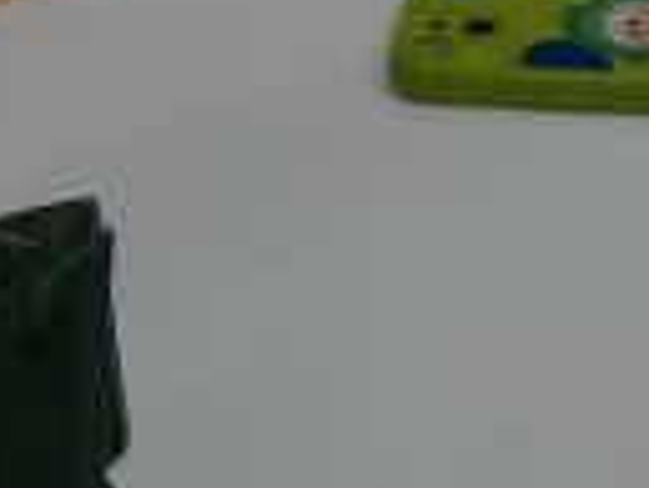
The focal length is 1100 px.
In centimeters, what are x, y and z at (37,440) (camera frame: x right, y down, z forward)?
(-2.0, 1.4, 8.4)

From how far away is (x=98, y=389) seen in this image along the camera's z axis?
0.300ft

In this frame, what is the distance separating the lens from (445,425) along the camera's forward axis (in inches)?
10.02

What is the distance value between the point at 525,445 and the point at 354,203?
97 mm

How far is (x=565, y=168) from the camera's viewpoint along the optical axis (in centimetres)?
31.7

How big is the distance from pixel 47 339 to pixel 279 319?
0.661 feet

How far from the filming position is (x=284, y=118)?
1.150ft

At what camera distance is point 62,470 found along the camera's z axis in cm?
8.7

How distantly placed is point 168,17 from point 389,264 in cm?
15.3

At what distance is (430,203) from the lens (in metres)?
0.313

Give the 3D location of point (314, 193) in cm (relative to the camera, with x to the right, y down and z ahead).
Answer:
(-0.1, -1.5, 32.1)

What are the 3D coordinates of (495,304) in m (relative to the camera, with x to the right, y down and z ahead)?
(0.045, 0.016, 0.280)

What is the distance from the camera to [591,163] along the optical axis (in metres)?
0.317

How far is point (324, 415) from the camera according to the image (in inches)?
10.29

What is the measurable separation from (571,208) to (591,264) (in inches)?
0.89

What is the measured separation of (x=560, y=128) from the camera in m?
0.331
